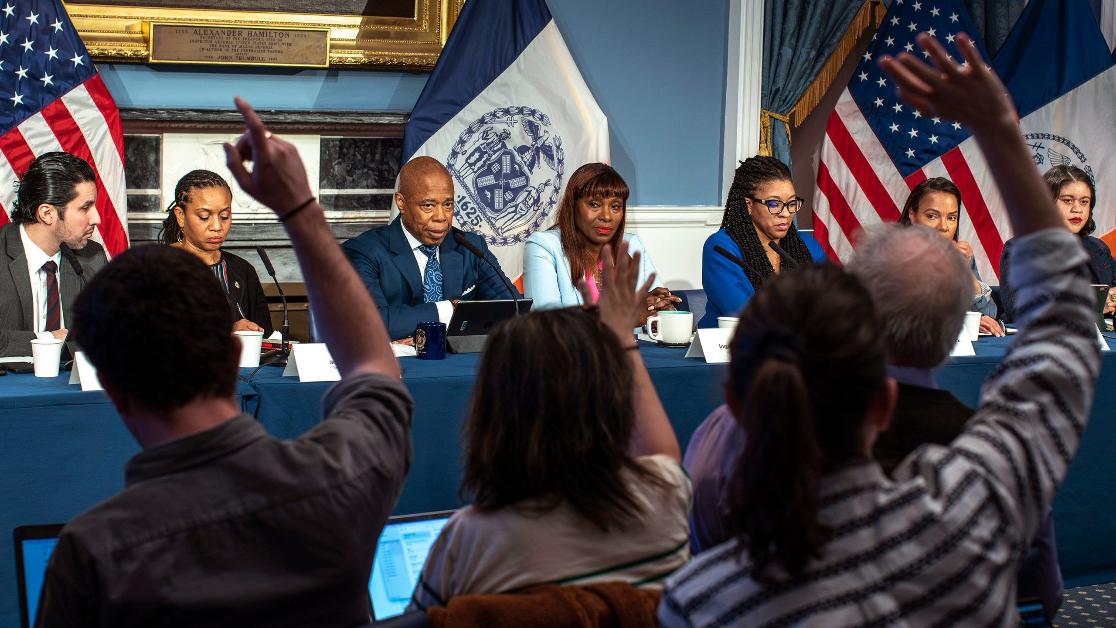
What distance separates the journalist with raised hand seen at 851,400 from the camera? Use centimeters. Round it. Say it as you would aloud.
One hundred fifty-three centimetres.
How far into the scene is the microphone seen at 286,319, counting from the camera? Use centimeters. Round it. Say it as you would aloud.
Three hundred twenty-six centimetres.
In this picture, how far from the camera is the surface at 43,115? Use centimeters. Round it. Say it as you would aloud.
Four hundred fifty-eight centimetres.
Depth of the surface at 154,435 from the viewer? Use centimeters. Round it. Say it as you would aloud.
One hundred sixty-seven centimetres.
What's the distance to the surface at 770,380 from the camera position? Use centimeters. Round it. Say it as you would aloud.
One hundred forty-nine centimetres.
What's the depth of the surface at 757,469 in this frame? Use centimeters. Round it. Say it as you would aloud.
One hundred fifty centimetres.
